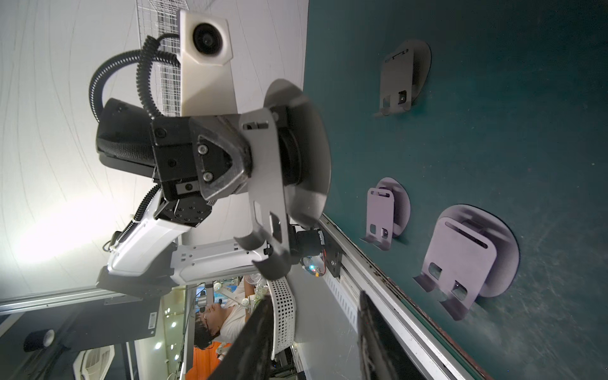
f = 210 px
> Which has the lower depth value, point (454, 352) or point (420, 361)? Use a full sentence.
Point (454, 352) and point (420, 361) differ in depth, and the closer of them is point (454, 352).
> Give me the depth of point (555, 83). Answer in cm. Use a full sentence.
The depth of point (555, 83) is 16.6 cm.
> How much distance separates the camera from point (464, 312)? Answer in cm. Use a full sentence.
From where the picture was taken, point (464, 312) is about 21.0 cm away.
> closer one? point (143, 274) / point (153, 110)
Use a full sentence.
Comparing point (143, 274) with point (153, 110), the nearer to the camera is point (153, 110).
